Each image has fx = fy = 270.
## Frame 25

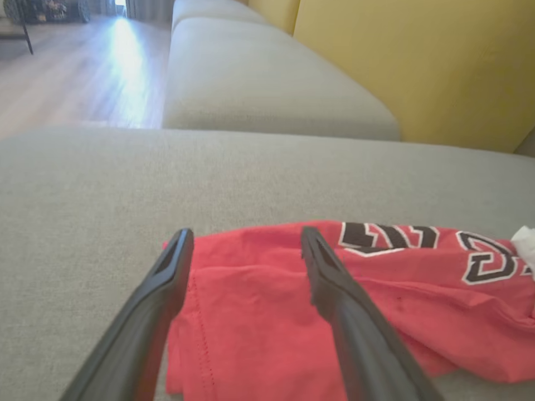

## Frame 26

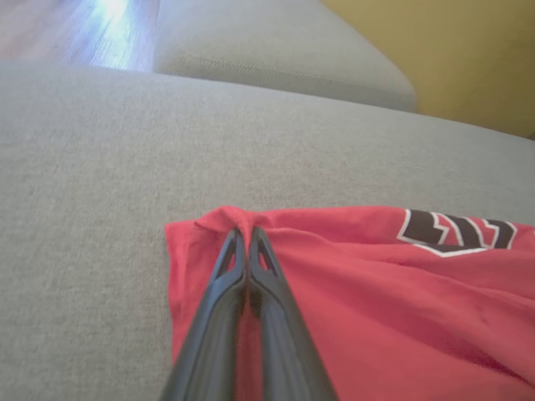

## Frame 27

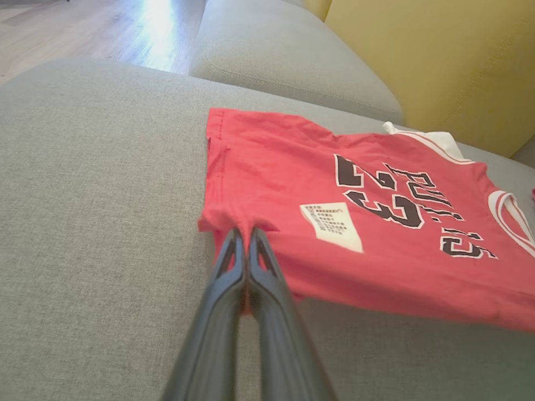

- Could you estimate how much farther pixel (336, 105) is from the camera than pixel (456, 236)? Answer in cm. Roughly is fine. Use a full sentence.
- The distance from the camera to pixel (336, 105) minus the distance to pixel (456, 236) comes out to 40 centimetres.
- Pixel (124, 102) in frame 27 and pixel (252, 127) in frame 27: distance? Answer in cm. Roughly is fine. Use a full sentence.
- The vector from pixel (124, 102) in frame 27 to pixel (252, 127) in frame 27 has a length of 16 centimetres.
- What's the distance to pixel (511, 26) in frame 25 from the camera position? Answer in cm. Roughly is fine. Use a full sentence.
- The camera's distance to pixel (511, 26) in frame 25 comes out to 54 centimetres.
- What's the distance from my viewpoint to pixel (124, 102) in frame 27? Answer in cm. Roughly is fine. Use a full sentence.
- Looking through the camera, pixel (124, 102) in frame 27 is about 33 centimetres away.
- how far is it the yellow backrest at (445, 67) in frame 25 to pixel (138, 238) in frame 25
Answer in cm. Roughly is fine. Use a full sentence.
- In the real scene, the yellow backrest at (445, 67) in frame 25 and pixel (138, 238) in frame 25 are separated by 73 centimetres, point to point.
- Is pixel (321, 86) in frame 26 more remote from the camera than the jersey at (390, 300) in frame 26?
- yes
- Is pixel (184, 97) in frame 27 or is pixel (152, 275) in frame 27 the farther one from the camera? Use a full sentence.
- Between pixel (184, 97) in frame 27 and pixel (152, 275) in frame 27, the more distant from the lens is pixel (184, 97) in frame 27.
